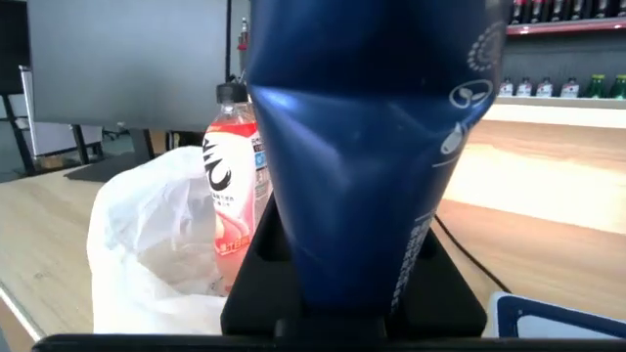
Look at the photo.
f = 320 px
From the lens, the point at <78, 34> is about six hundred forty-nine millimetres away.
Seen from the camera, the point at <554, 138> lies at a depth of four hundred forty-nine millimetres.
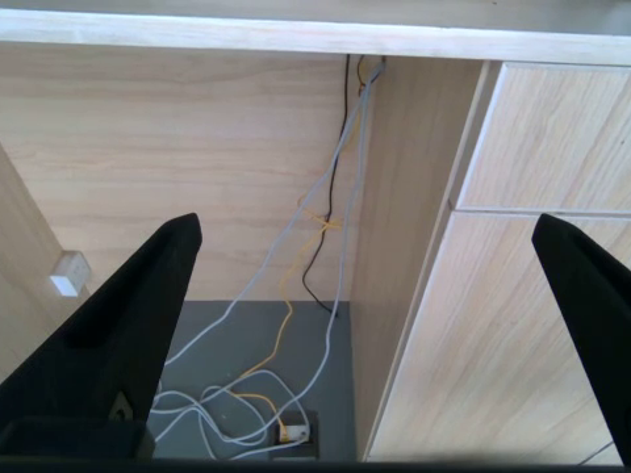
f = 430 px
From the lens, the point at <279, 164> is about nine hundred thirty-two millimetres away.
Seen from the camera, the point at <331, 417> lies at a depth of one thousand forty-eight millimetres.
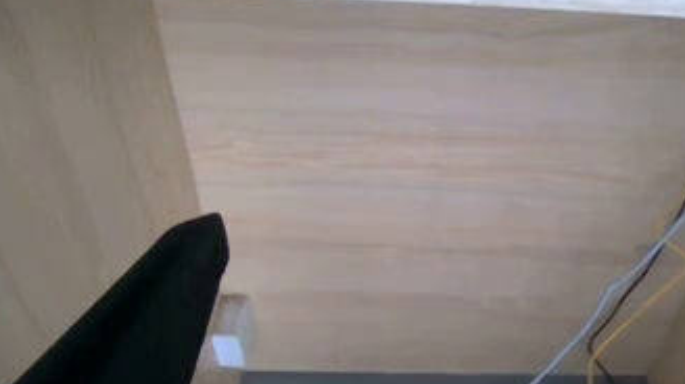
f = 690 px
From the lens, the point at <646, 234> is about nine hundred sixty-four millimetres away.
Seen from the camera, the point at <594, 84> lies at a depth of eight hundred fifteen millimetres.
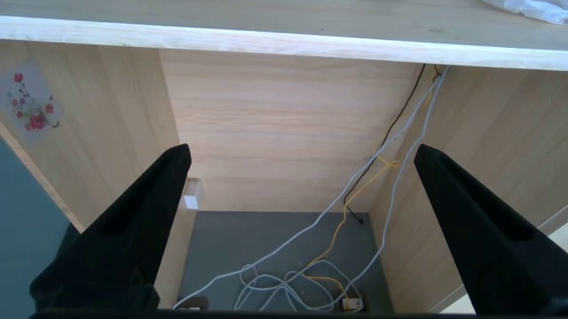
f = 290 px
From the lens, the point at <21, 105> is about three hundred twenty-three millimetres away.
Seen from the camera, the point at <405, 158> lies at a depth of nine hundred seventy-five millimetres.
